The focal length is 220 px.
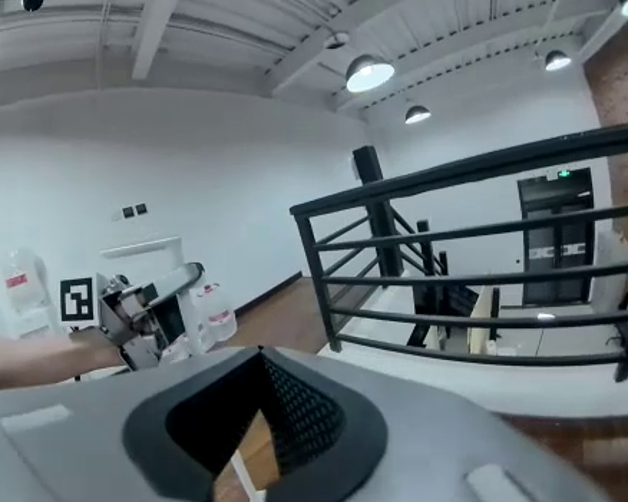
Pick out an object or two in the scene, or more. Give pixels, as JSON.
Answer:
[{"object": "black railing", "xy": [485, 187]}]

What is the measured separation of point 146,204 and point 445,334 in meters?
5.216

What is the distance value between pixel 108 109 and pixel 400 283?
2.571 metres

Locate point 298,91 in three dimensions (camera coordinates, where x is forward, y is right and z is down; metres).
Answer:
(3.140, -0.144, -2.690)

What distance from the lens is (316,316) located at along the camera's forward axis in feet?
6.367

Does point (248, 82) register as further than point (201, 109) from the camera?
Yes

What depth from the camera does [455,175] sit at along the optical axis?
646 millimetres

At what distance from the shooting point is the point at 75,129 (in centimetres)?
94.7

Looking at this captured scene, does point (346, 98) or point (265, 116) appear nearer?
point (265, 116)

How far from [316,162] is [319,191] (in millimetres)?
479

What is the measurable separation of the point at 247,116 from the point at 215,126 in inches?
20.32

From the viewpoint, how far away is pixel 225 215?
2147 mm

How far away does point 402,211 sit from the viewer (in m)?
5.427

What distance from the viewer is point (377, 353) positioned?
117.7 cm

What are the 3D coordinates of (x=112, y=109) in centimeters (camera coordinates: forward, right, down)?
(117.4, -174.2, -129.3)

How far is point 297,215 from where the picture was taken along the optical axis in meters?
1.085

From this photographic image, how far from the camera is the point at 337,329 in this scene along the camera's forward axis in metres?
1.229

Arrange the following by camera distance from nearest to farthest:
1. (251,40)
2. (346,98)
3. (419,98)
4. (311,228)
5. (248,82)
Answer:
(311,228) < (251,40) < (248,82) < (346,98) < (419,98)
